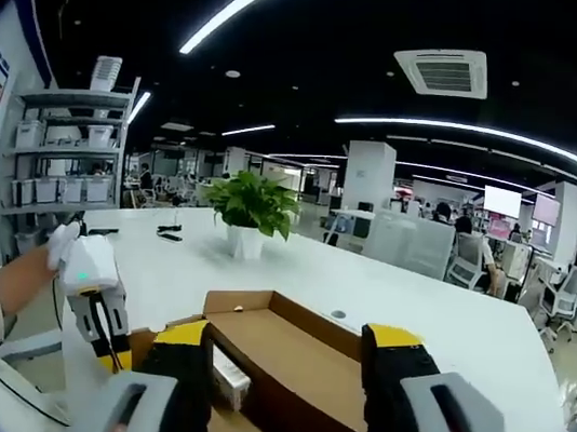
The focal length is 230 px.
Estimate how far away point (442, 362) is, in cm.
32.3
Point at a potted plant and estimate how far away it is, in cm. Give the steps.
Position in the image: (253, 203)
Edges: (240, 173), (268, 236)
Span in pixels = sqrt((268 - 240)**2 + (236 - 173)**2) = 69 px
True span ~ 24.1 cm
Depth = focal length * true span / span in pixels = 230 * 24.1 / 69 = 80.3 cm
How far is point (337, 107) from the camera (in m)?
3.392
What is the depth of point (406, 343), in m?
0.075
